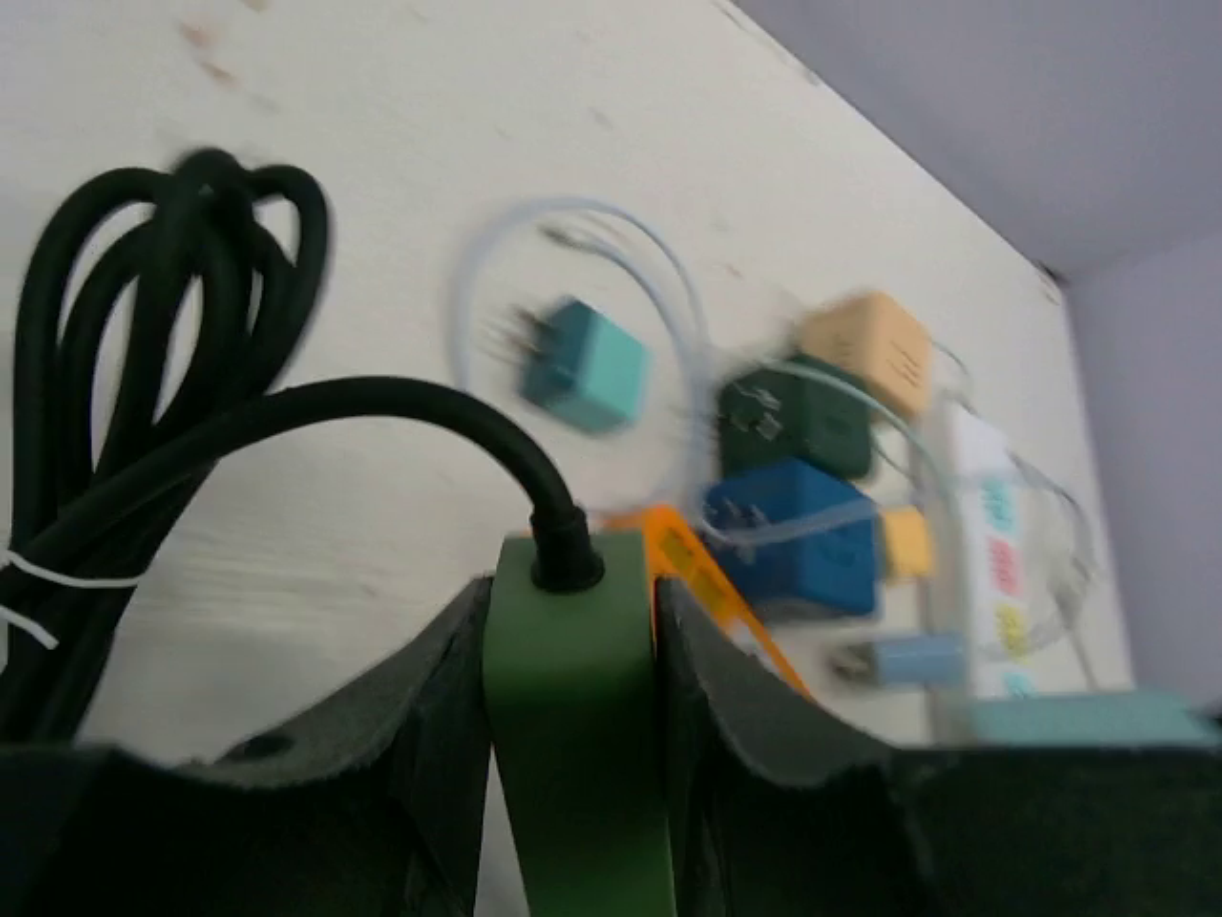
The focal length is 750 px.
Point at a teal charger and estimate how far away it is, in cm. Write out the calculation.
Pixel: (587, 367)
Opposite edges: (535, 339), (643, 404)
Size in the image = sqrt((643 - 535)^2 + (404 - 339)^2) = 126 px
Physical size ≈ 5.1 cm
Depth = focal length * physical size / size in the image = 750 * 5.1 / 126 = 30.4 cm
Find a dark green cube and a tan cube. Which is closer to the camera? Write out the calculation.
Dark green cube: pixel (778, 415), depth ≈ 34.1 cm
Tan cube: pixel (867, 335), depth ≈ 39.0 cm
Compare the depths: 34.1 < 39.0
Closer: dark green cube
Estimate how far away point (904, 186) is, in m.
0.590
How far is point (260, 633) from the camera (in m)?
0.220
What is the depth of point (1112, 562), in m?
0.751
